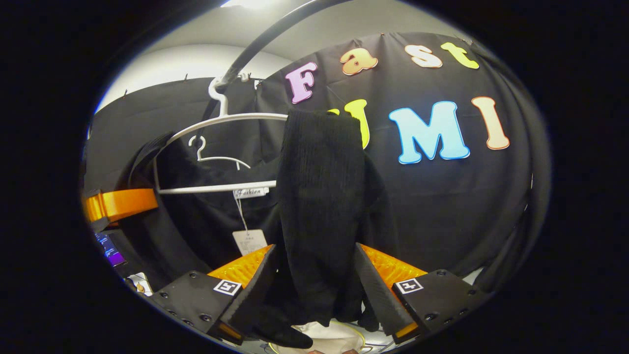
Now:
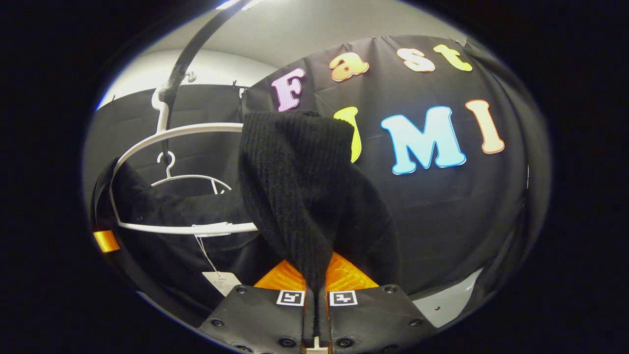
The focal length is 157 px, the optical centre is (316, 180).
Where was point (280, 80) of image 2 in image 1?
[293, 73]
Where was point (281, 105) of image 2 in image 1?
[295, 97]
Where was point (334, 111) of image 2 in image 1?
[345, 103]
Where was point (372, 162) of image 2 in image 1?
[380, 151]
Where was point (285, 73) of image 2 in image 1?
[298, 66]
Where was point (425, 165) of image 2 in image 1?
[430, 156]
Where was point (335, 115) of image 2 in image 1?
[345, 106]
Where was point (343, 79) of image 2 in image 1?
[354, 73]
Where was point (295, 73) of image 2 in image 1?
[308, 67]
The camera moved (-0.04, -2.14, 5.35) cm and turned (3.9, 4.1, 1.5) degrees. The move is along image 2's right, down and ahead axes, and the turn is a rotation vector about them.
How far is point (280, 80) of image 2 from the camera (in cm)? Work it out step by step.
In image 1: (293, 73)
Lens distortion: too large to triangulate
Depth ≈ 81.2 cm
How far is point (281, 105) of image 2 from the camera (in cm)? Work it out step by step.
In image 1: (295, 97)
Lens distortion: too large to triangulate
Depth ≈ 85.0 cm
